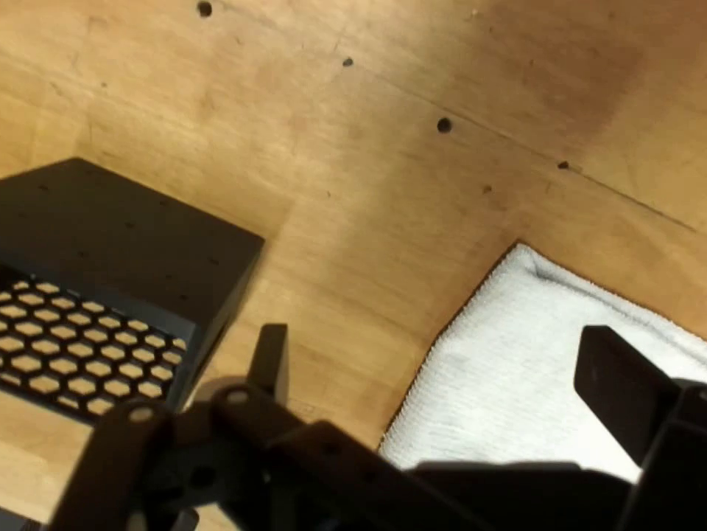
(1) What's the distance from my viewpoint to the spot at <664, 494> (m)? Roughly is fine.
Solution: 0.08
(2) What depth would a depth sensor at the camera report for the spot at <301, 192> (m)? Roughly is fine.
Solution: 0.35
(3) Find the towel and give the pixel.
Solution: <515, 369>
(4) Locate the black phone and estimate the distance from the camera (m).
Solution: Not found.
